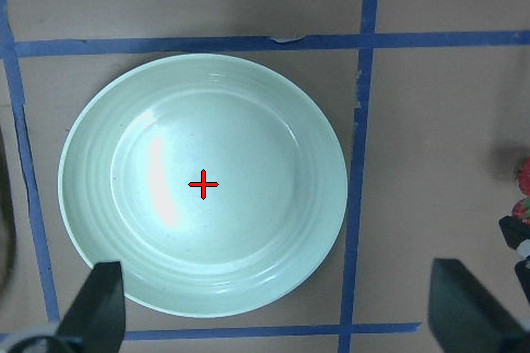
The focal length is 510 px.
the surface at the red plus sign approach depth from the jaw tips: 206 mm
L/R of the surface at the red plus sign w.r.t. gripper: left
